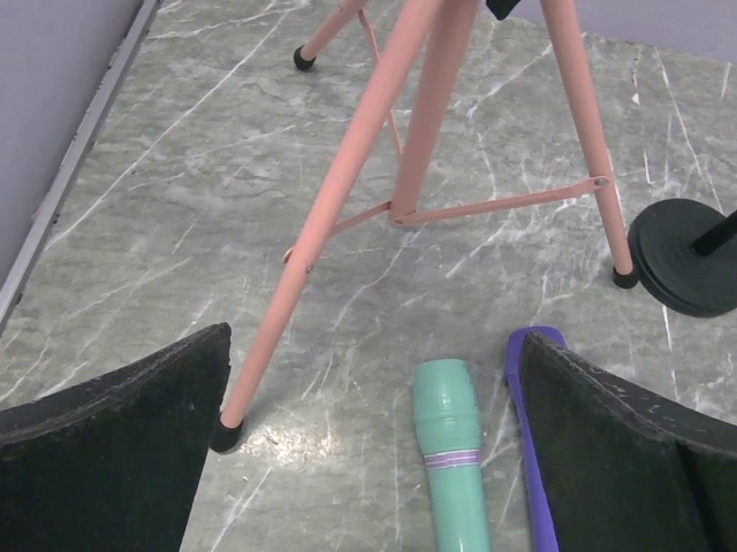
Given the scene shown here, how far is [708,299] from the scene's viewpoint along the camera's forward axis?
1.327 ft

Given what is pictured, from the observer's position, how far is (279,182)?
43.2cm

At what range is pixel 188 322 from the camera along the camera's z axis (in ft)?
1.227

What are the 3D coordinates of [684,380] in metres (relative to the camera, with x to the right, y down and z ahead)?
(0.257, 0.085, 0.388)

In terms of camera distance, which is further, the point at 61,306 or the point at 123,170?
the point at 123,170

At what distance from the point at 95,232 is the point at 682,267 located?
485 millimetres

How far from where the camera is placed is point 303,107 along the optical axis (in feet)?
1.538

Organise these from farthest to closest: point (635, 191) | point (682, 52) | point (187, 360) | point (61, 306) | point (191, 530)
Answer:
1. point (682, 52)
2. point (635, 191)
3. point (61, 306)
4. point (191, 530)
5. point (187, 360)

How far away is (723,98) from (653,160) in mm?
146

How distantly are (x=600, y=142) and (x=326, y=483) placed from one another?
27.6cm

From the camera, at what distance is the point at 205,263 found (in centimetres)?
39.4

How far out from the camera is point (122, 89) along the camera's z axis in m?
0.458

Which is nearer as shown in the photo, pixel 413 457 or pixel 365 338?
pixel 413 457

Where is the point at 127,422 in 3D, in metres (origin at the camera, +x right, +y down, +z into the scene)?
(-0.045, 0.027, 0.094)

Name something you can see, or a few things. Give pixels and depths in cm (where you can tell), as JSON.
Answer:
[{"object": "pink tripod leg", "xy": [287, 299], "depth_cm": 26.6}, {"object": "purple microphone", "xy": [536, 475]}, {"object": "mint green microphone", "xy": [450, 460], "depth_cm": 31.4}]

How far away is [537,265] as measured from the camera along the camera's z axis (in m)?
0.421

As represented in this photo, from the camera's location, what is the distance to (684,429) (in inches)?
2.95

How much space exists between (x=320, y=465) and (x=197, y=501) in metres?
0.081
